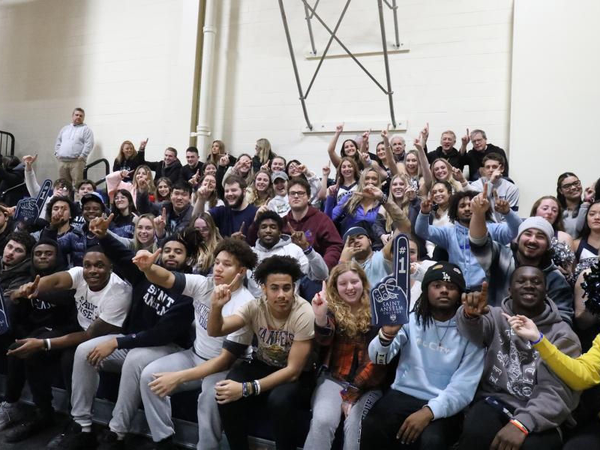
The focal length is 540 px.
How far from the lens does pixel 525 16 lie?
19.6ft

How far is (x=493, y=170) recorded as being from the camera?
4.84m

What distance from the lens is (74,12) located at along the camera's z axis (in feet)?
29.2

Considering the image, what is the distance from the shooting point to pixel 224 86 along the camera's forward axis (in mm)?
7693

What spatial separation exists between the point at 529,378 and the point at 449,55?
516 centimetres

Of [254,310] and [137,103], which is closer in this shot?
[254,310]

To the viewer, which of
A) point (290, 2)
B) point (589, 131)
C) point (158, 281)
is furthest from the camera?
point (290, 2)

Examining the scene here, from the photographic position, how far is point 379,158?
5895 millimetres

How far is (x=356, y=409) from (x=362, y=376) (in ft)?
0.47

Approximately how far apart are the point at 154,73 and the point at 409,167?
4.61 metres

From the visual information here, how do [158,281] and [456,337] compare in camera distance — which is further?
[158,281]

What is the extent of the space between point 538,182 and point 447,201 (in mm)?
2162

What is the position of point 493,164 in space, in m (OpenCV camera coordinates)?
(1.73, -0.54, 4.85)

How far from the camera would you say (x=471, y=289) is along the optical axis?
303 centimetres

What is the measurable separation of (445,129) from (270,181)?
8.17 ft

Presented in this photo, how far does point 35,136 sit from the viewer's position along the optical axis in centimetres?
907

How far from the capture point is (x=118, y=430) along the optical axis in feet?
9.12

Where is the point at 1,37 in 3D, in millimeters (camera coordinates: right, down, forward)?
(-5222, -3278, 9559)

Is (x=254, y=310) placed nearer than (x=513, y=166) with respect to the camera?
Yes

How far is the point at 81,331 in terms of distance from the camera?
328cm

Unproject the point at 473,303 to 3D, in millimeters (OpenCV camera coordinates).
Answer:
(692, 312, 2160)

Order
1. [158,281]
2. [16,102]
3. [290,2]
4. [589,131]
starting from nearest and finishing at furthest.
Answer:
[158,281], [589,131], [290,2], [16,102]

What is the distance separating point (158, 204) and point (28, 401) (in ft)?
7.76
